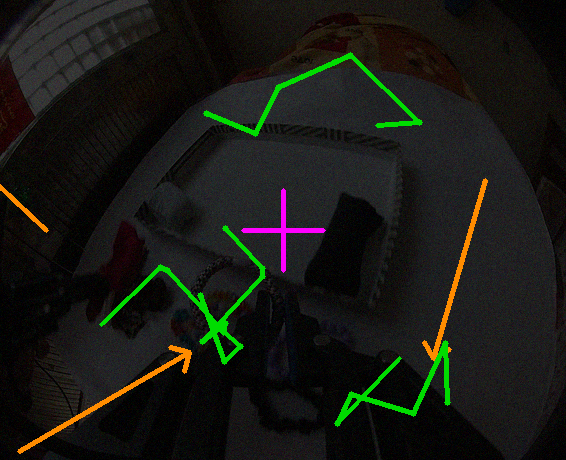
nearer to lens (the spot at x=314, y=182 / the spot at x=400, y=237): spot at x=400, y=237
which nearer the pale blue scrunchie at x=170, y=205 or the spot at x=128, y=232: spot at x=128, y=232
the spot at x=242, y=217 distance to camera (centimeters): 27.0
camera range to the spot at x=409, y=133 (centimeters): 28.4
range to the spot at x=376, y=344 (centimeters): 16.6
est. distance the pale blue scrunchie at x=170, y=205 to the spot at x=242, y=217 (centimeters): 10.0
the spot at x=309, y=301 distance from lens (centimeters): 20.1
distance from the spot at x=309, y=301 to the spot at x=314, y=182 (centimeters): 15.5
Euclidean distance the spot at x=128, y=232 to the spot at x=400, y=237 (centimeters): 27.3
